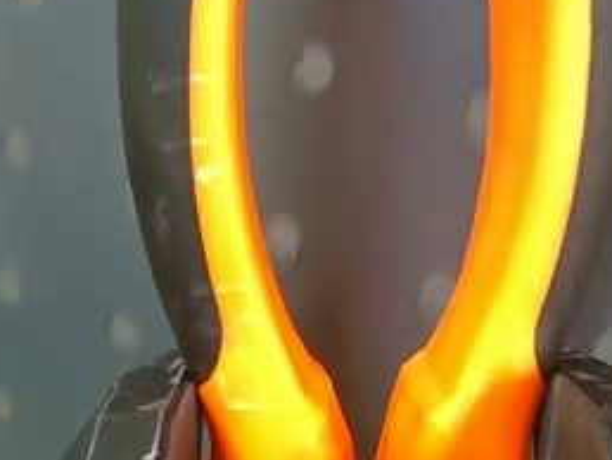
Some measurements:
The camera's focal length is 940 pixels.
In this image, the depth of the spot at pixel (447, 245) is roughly 134 mm.
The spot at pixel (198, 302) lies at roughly 123 mm from the camera.
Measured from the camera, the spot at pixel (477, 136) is 129 mm away.
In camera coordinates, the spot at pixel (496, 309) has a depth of 125 mm.
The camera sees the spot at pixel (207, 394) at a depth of 124 mm.
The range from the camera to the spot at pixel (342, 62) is 135 mm.
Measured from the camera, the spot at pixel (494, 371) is 125 mm away.
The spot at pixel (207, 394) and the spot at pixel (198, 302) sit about 13 mm from each other.
